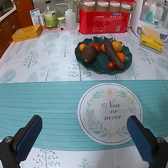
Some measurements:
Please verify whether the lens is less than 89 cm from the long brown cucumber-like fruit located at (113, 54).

Yes

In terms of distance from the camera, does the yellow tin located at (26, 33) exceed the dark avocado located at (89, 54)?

Yes

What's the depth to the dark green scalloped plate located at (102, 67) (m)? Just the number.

0.416

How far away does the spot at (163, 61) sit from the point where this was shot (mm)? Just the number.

456

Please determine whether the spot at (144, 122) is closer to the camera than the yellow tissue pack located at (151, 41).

Yes

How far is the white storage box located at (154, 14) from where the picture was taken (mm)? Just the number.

484

